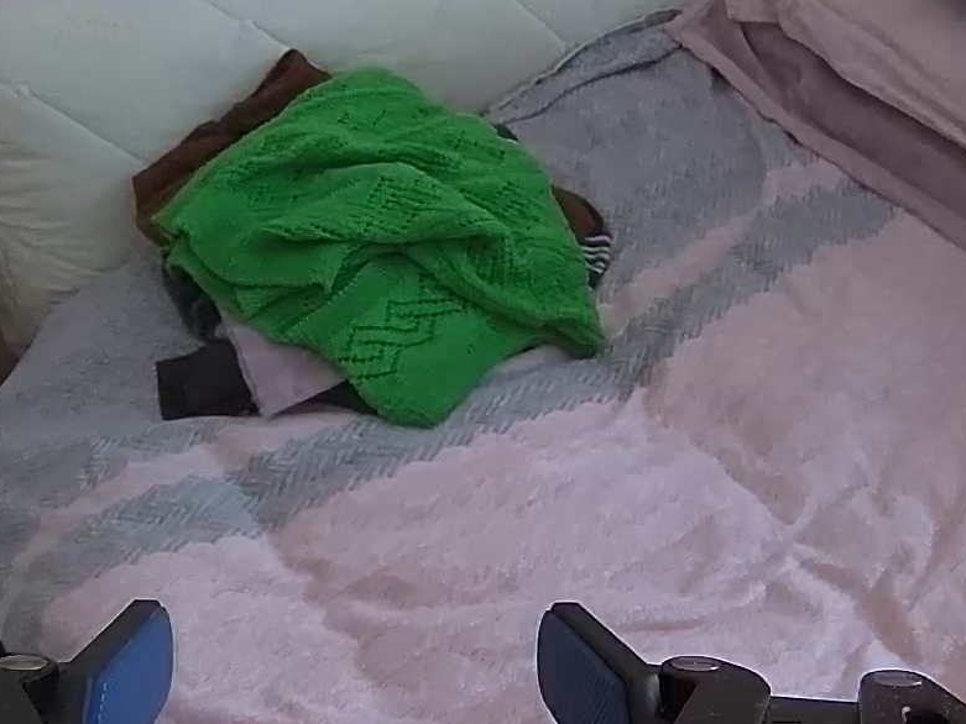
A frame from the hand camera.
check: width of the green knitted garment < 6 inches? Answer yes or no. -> no
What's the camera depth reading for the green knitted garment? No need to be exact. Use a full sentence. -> Seen from the camera, the green knitted garment lies at a depth of 24 inches.
